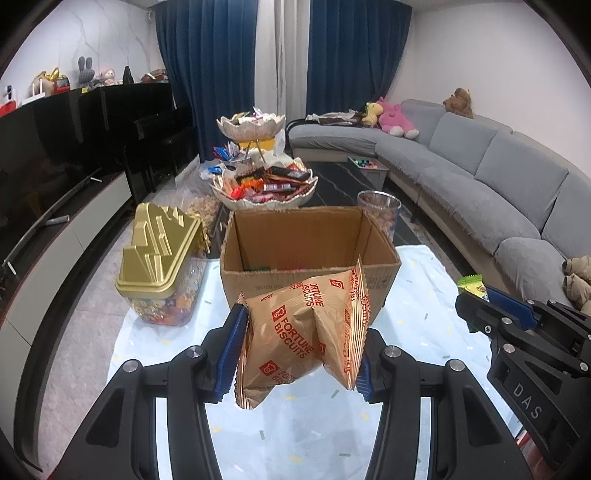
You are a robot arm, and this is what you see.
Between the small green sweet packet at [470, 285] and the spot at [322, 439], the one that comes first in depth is the small green sweet packet at [470, 285].
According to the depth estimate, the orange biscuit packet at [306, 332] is 8.4cm from the camera.
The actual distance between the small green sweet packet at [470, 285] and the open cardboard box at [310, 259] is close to 33.1cm.
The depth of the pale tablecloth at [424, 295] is 41.1cm.
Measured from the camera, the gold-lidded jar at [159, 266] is 30.4cm away.
